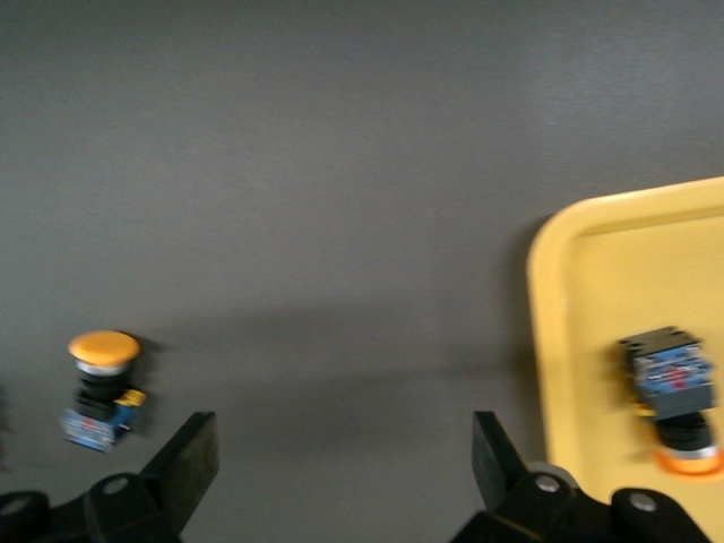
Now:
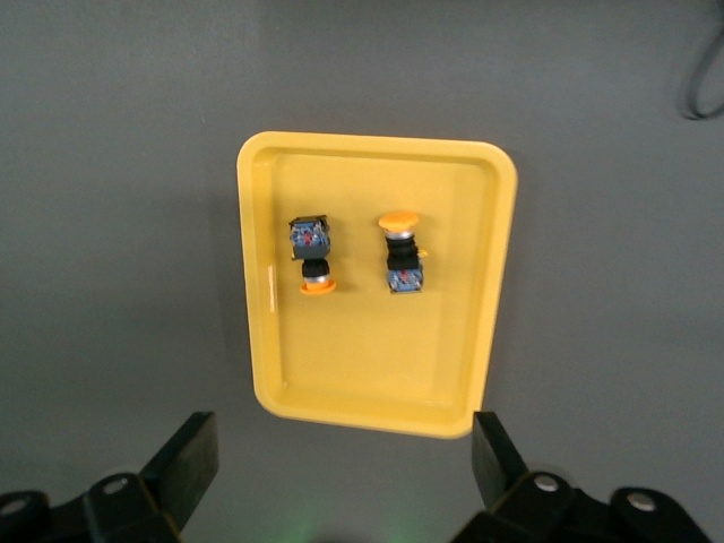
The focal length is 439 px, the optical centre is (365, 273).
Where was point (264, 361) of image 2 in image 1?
out of view
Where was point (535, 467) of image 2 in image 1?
on the gripper
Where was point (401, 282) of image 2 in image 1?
out of view
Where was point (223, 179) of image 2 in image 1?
[472, 300]
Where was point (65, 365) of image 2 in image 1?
out of view
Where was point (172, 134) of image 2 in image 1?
[378, 244]
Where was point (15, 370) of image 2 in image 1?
out of view
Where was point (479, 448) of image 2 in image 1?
on the gripper
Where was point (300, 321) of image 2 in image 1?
hidden
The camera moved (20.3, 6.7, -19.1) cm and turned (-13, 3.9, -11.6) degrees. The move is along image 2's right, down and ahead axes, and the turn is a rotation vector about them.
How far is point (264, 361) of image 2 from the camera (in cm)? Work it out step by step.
Match in image 1: out of view, so can't triangulate
Estimated depth: about 51.7 cm
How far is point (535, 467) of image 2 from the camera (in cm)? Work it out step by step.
Match in image 1: it moves with the camera, so can't triangulate
Estimated depth: about 54.7 cm
